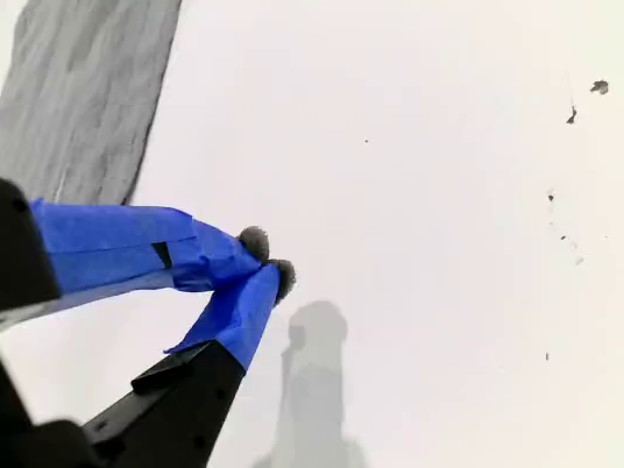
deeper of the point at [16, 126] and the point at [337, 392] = The point at [16, 126]
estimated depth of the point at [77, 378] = 0.238 metres
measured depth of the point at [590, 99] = 0.120 metres
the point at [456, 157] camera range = 0.140 metres
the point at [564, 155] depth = 0.121 metres
